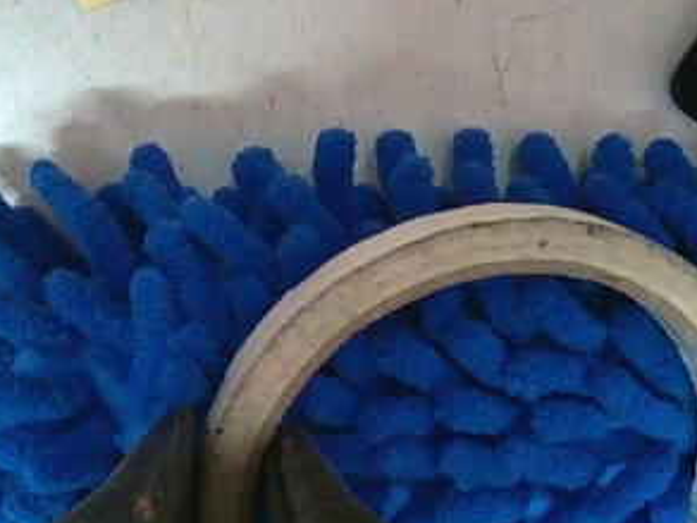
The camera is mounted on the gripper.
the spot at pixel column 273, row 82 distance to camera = 168 mm
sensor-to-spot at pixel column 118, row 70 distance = 163 mm
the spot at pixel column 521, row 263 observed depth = 135 mm
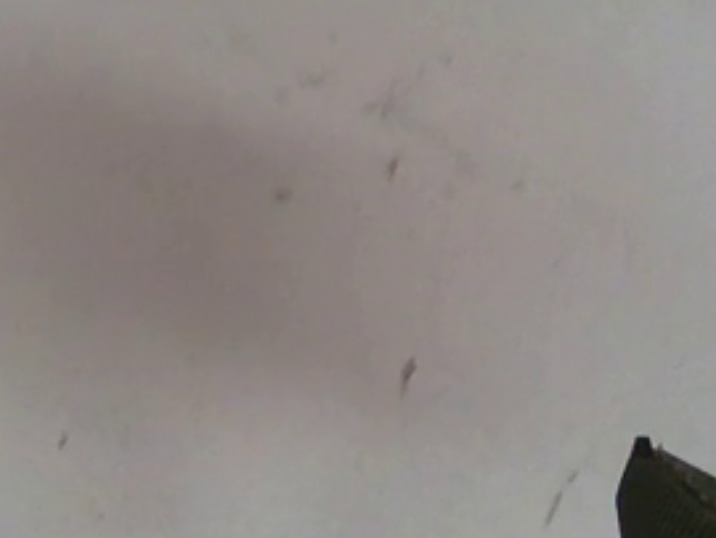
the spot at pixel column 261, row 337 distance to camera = 291 mm
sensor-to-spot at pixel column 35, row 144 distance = 292 mm
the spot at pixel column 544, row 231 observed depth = 321 mm
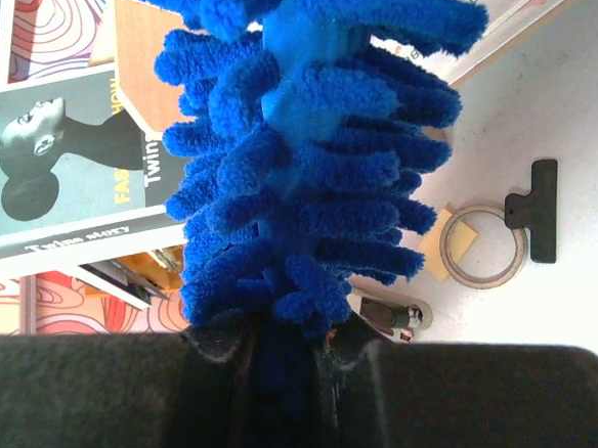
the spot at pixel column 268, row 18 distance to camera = 83 mm
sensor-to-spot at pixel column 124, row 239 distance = 394 mm
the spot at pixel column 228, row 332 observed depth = 83 mm
